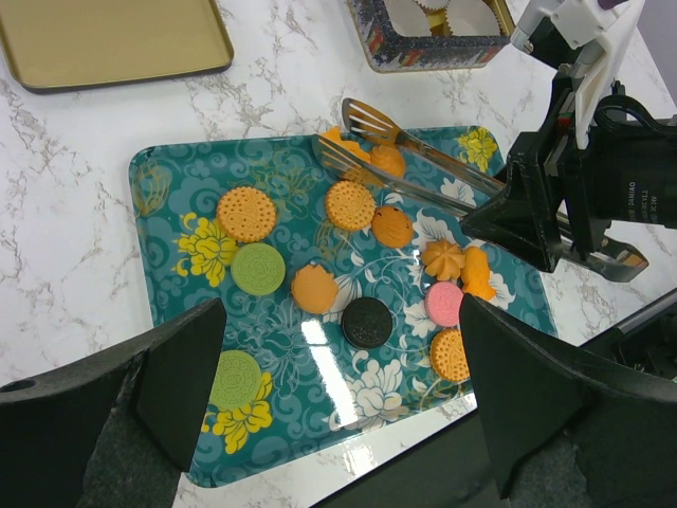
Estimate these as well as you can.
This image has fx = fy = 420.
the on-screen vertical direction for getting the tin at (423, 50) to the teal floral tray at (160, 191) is down
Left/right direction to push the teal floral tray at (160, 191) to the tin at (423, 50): right.
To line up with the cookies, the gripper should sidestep left.
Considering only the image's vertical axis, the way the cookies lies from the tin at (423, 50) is down.
